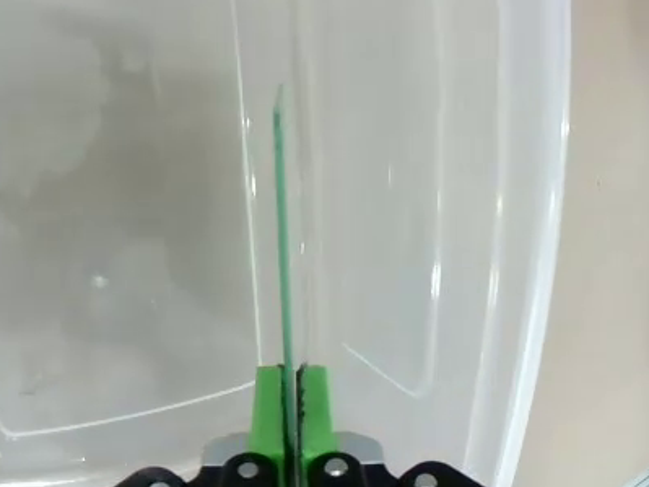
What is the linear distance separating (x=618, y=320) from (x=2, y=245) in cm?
33.5

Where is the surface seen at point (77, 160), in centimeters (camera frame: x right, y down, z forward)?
(-8.1, -2.7, 18.0)

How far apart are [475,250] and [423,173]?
0.050 metres

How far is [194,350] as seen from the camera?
0.722 feet

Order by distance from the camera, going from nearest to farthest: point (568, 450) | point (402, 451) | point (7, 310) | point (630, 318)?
1. point (7, 310)
2. point (402, 451)
3. point (630, 318)
4. point (568, 450)

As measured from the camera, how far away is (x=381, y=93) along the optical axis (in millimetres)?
216

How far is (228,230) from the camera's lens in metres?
0.208

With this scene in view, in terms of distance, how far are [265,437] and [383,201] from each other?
0.436ft

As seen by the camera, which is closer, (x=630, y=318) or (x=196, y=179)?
(x=196, y=179)

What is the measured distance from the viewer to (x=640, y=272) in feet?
1.074

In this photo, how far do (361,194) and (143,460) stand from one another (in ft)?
0.469

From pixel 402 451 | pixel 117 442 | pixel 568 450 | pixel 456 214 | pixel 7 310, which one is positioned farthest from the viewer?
pixel 568 450

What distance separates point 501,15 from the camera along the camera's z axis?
0.225 metres

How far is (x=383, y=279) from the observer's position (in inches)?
9.70

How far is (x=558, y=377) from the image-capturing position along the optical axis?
327 mm

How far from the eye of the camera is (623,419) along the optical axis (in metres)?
0.386

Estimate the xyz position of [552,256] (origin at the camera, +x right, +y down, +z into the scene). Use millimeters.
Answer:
(117, 7, 286)

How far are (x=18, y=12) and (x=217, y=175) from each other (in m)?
0.087

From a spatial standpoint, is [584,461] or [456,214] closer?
[456,214]

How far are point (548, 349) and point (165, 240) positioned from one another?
0.223 meters

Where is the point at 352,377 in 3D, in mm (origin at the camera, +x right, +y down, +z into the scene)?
(13, 60, 259)

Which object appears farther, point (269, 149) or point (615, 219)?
point (615, 219)

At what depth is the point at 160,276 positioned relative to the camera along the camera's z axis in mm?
205
